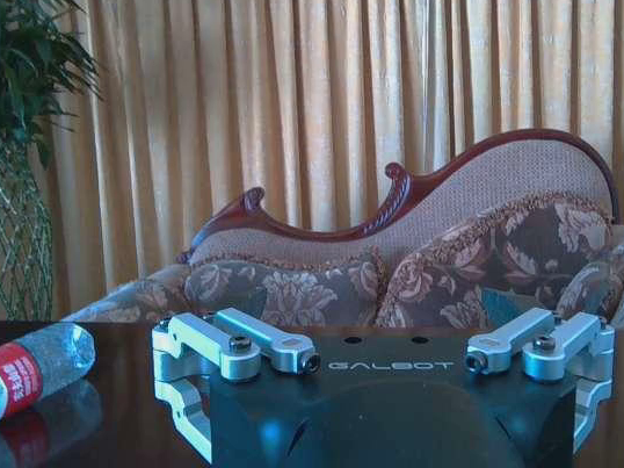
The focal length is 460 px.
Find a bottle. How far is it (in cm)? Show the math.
Position in the image: (29, 368)
Endpoints: (20, 338), (46, 395)
Size in pixels = sqrt((46 - 20)^2 + (395 - 338)^2) = 63 px
Physical size: about 6.0 cm
Depth = focal length * physical size / size in pixels = 460 * 6.0 / 63 = 43.8 cm
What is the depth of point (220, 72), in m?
2.340
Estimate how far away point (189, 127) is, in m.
2.394
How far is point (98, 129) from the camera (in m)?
2.430
